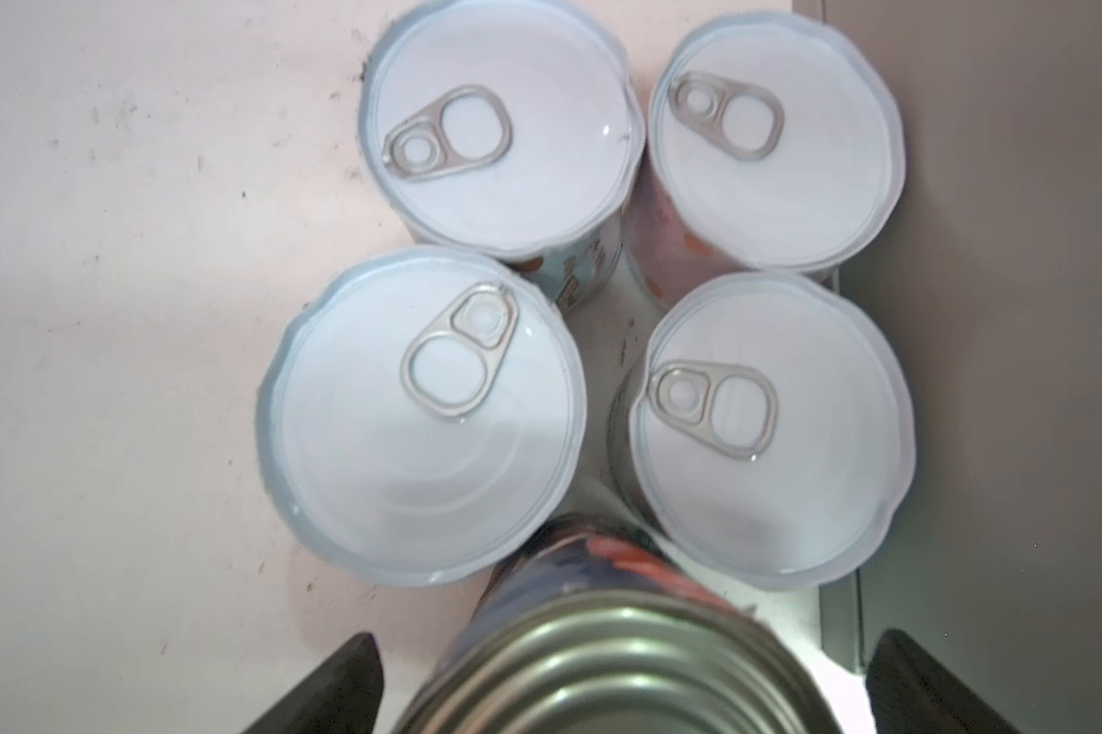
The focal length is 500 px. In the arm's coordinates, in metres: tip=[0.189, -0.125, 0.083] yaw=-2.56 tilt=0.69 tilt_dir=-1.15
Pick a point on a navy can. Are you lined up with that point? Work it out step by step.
Navy can: pixel (616, 721)
Spot straight below the gripper: (619, 668)
Gap right in the image ≈ -0.004 m
Gap up in the image ≈ 0.001 m
Image right, in the arm's axes = (cos(yaw), sin(yaw)) = (cos(-2.56), sin(-2.56)) = (-0.836, -0.549)
Image up, in the arm's axes = (-sin(yaw), cos(yaw)) = (0.549, -0.836)
Move = gap right * image right + gap up * image up = -0.004 * (-0.836, -0.549) + 0.001 * (0.549, -0.836) = (0.004, 0.001) m
Goal = tip + move = (0.189, -0.125) + (0.004, 0.001) = (0.193, -0.124) m
Distance to move = sqrt(0.004^2 + 0.001^2) = 0.004 m
Lined up (within 0.02 m)? 0.004 < 0.02, so yes
